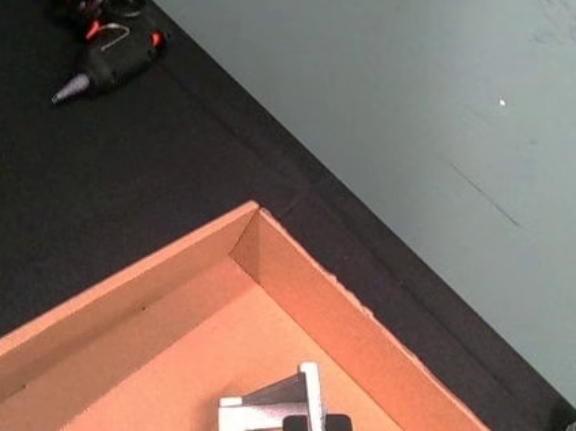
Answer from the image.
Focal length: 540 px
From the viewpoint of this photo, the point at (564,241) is 0.595 m away.
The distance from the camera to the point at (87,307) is 0.198 m.
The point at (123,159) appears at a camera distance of 0.311 m.
